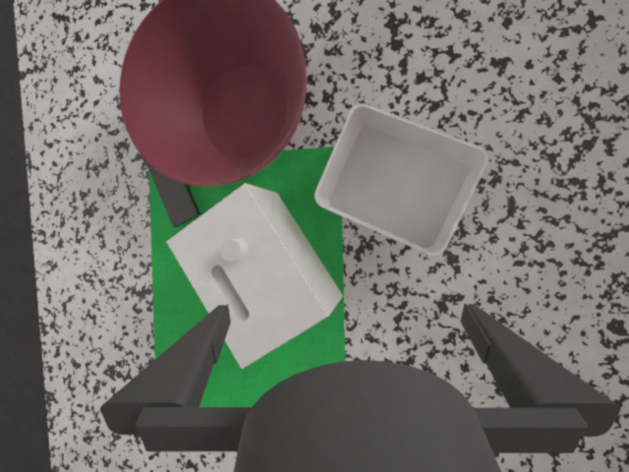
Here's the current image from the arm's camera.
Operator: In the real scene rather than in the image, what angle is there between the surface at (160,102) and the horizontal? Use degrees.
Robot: 62
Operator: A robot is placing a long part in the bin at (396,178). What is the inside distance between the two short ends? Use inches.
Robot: 4.2
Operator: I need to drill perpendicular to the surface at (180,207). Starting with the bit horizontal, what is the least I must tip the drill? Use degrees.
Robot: 90
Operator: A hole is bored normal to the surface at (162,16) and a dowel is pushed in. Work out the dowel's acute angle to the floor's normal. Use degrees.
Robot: 79
